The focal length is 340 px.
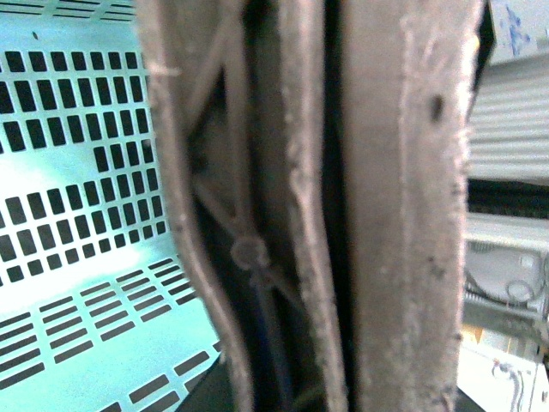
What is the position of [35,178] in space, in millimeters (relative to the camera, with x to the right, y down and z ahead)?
(-80, -11, 114)

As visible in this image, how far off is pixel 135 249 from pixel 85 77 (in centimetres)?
6.6

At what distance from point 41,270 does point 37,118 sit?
5.3cm

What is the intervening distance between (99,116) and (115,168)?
0.064ft

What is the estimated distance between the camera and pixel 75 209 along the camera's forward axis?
4.85 inches

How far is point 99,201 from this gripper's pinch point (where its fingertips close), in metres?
0.083

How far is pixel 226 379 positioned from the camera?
0.061 meters

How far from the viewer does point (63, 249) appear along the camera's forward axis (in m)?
0.123

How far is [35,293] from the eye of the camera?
120 mm

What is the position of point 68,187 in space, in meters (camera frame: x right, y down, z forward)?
(-0.073, -0.008, 0.120)

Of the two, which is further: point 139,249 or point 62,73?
point 139,249

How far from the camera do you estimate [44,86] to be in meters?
0.109

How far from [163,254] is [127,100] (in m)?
0.063

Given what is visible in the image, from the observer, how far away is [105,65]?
0.389 feet

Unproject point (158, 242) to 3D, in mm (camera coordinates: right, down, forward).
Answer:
(-49, 14, 145)

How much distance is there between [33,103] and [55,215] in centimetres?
3.8

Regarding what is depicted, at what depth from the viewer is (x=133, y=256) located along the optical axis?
13.9cm

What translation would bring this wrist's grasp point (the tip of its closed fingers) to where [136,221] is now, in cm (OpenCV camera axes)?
(-6.5, -1.7, 3.7)

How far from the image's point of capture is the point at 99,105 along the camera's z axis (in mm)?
120

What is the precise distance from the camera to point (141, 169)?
136 mm
